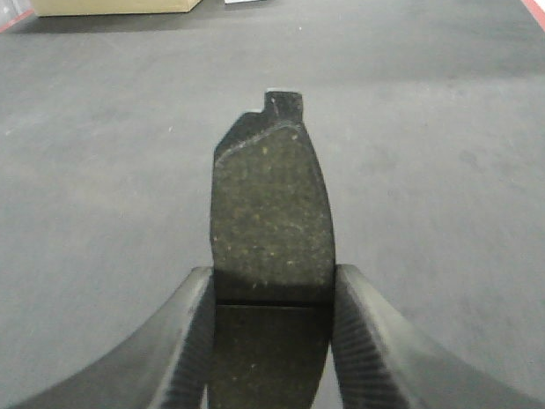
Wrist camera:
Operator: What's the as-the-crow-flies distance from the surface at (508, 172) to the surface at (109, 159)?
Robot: Around 506 millimetres.
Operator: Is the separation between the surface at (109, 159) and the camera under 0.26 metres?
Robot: no
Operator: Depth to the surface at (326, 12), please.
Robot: Somewhere near 948 millimetres.
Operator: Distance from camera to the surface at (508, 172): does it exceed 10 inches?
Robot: yes
